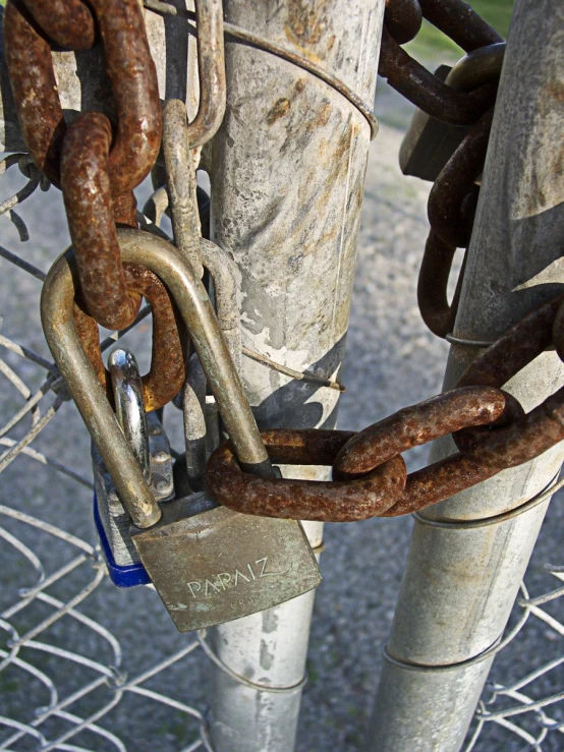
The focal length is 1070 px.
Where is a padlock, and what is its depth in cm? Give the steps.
Location: (187, 528)
Endpoints: (120, 229), (248, 614)
Apparent size = √((248 − 120)² + (614 − 229)²) = 406 px
Real size ≈ 11.0 cm
Distance from the camera = focal length × real size ÷ apparent size = 1070 × 11.0 ÷ 406 = 29.0 cm
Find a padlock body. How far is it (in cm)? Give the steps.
Location: (223, 561)
Endpoints: (139, 555), (317, 569)
Apparent size = √((317 − 139)² + (569 − 555)²) = 179 px
Real size ≈ 4.9 cm
Distance from the camera = focal length × real size ÷ apparent size = 1070 × 4.9 ÷ 179 = 29.3 cm
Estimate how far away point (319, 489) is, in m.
0.259
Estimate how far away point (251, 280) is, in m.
0.278
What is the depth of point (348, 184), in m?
0.269
